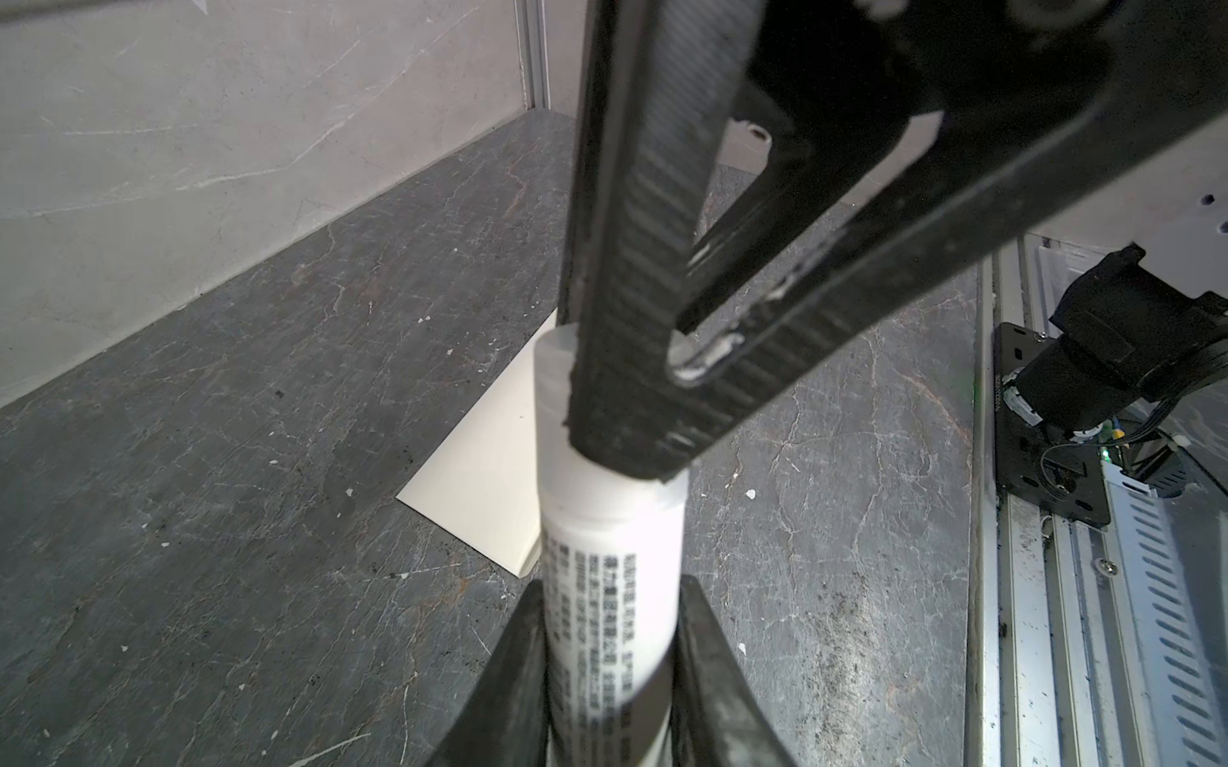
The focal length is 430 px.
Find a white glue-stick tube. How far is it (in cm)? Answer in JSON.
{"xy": [611, 518], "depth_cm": 6.4}
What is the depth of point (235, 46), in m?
0.41
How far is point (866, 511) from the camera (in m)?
0.32
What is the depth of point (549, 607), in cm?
7.4
